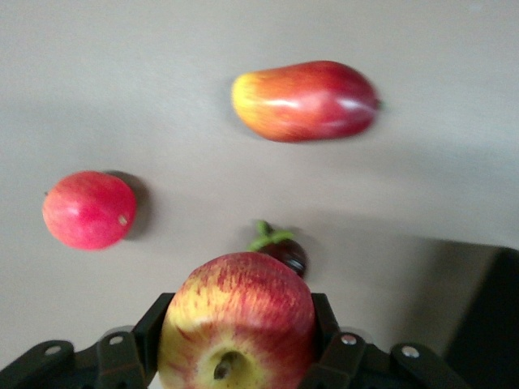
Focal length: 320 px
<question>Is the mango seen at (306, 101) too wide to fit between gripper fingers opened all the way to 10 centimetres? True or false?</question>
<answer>false</answer>
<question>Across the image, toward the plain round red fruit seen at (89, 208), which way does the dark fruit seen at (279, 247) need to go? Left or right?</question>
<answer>left</answer>
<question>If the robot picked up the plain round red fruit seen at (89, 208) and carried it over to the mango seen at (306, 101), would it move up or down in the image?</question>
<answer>up</answer>
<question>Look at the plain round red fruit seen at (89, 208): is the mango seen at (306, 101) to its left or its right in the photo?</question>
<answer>right</answer>
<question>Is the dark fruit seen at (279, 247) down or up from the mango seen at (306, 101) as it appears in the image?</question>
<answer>down</answer>
